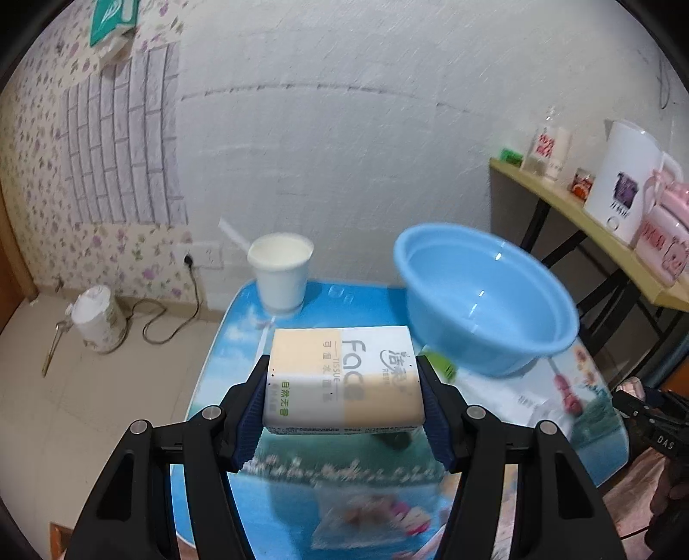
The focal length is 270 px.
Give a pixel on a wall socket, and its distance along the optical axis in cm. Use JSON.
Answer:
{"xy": [209, 256], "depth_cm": 79.9}

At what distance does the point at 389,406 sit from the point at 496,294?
36.5cm

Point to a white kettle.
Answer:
[620,181]

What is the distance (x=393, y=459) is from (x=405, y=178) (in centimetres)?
65.5

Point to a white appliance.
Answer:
(95, 319)

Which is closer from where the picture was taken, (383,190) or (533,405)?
(533,405)

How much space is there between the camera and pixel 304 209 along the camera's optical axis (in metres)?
0.71

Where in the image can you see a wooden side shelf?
(598, 232)

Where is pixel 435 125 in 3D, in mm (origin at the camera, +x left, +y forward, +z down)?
(-234, 554, -427)

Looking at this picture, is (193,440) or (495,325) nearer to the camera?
(193,440)

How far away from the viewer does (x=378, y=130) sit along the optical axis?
57.1cm

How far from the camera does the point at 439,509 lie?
6.15 inches

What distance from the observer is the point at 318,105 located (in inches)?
20.81

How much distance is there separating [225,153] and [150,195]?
1.030 feet

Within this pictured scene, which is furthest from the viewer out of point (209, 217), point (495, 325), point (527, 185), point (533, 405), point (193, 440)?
point (209, 217)

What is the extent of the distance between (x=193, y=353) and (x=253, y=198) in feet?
2.00

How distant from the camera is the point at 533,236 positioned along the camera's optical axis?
621 millimetres

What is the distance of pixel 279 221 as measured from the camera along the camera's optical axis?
0.73 metres

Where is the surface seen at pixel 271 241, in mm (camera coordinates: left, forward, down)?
(88, 307, -61)

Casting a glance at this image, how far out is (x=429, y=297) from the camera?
0.742 ft

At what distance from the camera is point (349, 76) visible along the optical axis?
0.48 meters
